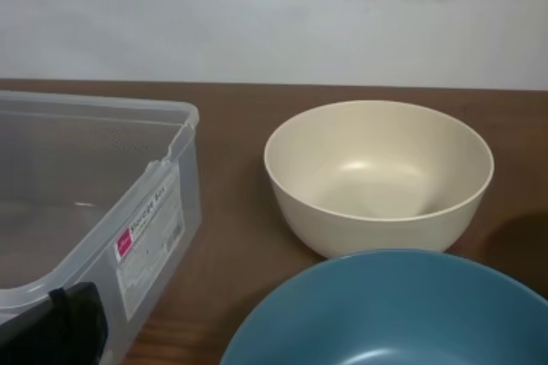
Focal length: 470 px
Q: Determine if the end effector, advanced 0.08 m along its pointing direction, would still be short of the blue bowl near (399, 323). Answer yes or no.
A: yes
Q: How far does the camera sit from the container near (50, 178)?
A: 0.389 m
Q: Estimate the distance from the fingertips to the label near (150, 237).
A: 0.219 m
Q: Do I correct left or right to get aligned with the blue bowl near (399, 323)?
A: right
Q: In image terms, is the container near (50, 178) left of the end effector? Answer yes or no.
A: yes
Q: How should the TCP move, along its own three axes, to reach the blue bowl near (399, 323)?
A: right 0.037 m, down 0.134 m, forward 0.124 m
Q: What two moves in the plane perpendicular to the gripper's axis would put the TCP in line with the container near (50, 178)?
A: left 0.236 m, down 0.123 m
